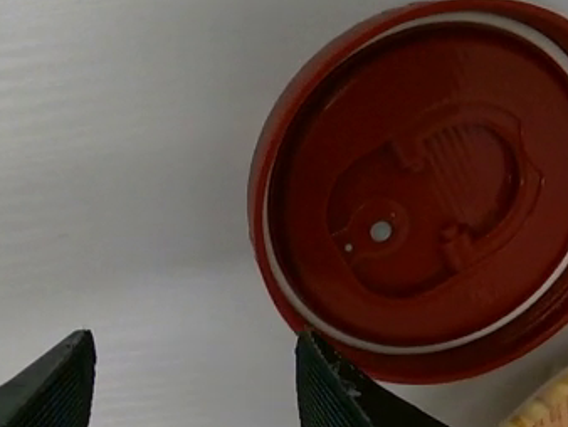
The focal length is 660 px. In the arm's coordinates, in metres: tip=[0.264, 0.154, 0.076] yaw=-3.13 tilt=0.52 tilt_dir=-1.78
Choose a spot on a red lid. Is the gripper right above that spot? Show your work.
Red lid: pixel (444, 192)
Where the gripper would land: (167, 252)
Offset right in the image ≈ 0.084 m
Offset up in the image ≈ 0.020 m
Image right, in the arm's axes = (cos(yaw), sin(yaw)) = (cos(-3.13), sin(-3.13)) = (-1.000, -0.012)
Image up, in the arm's axes = (-sin(yaw), cos(yaw)) = (0.012, -1.000)
Move = offset right · image right + offset up · image up = 0.084 · (-1.000, -0.012) + 0.020 · (0.012, -1.000) = (-0.084, -0.021) m
New position = tip + move = (0.264, 0.154) + (-0.084, -0.021) = (0.180, 0.133) m
Distance to move = √((-0.084)² + (-0.021)²) = 0.087 m
Lined up (within 0.02 m)? 0.087 ≥ 0.02, so no
